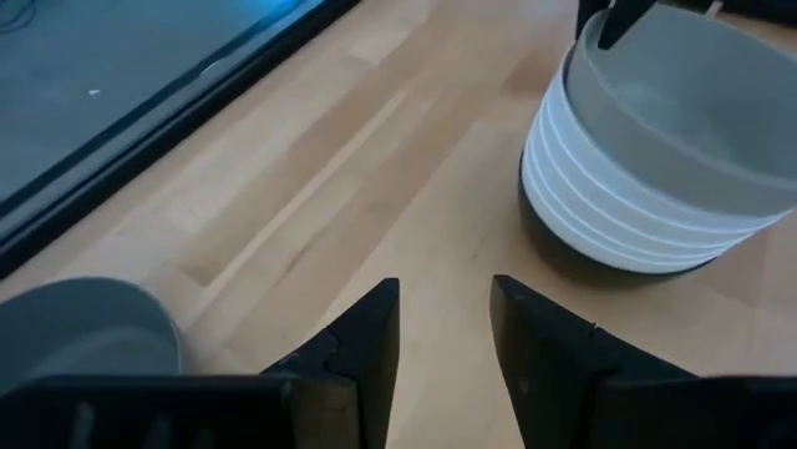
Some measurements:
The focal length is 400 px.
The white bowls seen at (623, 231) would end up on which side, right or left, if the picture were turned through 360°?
right
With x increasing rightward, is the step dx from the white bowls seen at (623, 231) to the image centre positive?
no
